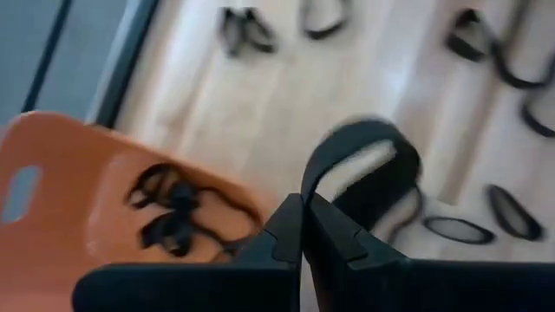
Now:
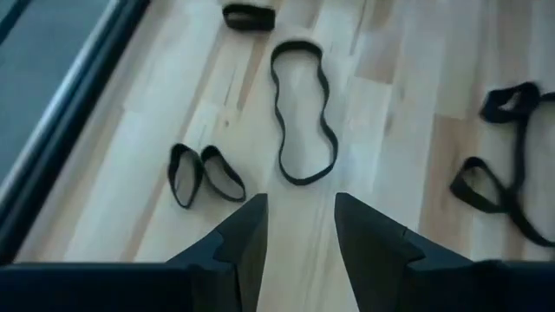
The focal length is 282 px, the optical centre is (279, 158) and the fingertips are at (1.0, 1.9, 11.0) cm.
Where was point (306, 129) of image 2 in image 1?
out of view
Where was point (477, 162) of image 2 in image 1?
[473, 17]
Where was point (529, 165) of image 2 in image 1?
[526, 21]
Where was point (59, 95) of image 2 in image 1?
out of view
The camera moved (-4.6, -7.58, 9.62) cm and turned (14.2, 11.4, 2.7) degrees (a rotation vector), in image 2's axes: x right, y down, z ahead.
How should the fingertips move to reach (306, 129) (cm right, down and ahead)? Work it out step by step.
In image 1: out of view, so can't triangulate
Depth ≈ 26.4 cm
Right of the camera = (x - centre x) * depth / focal length = (306 - 279) * 26.4 / 282 = 2.5 cm
Down from the camera = (y - centre y) * depth / focal length = (129 - 158) * 26.4 / 282 = -2.7 cm
Offset = (right, down, depth) - fingertips = (2.5, -2.7, 26.4) - (1.0, 1.9, 11.0) = (1.5, -4.6, 15.4) cm
Between the fingers? no
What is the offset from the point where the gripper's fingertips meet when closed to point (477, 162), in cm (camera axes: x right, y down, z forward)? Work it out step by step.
In image 1: (473, 17)
Lens distortion: small
Without the rotation = (473, 17) rotated by (-14.2, -11.4, -2.7) degrees = (384, 99)
Disparity in x = 384 - 477 = -93 px
Pixels from centre = 384 - 279 = 105 px
Depth = (focal length * move right - pixels from centre * move ahead) / disparity = (282 * (-4.6) - 105 * 9.62) / (-93) = (-1297.2 - 1010.1) / (-93) = -2307.3 / (-93) = 24.8 cm
Right of the camera ≈ 17.6 cm
Down from the camera ≈ 0.3 cm
Offset = (right, down, depth) - fingertips = (17.6, 0.3, 24.8) - (1.0, 1.9, 11.0) = (16.6, -1.6, 13.8) cm
Between the fingers? no
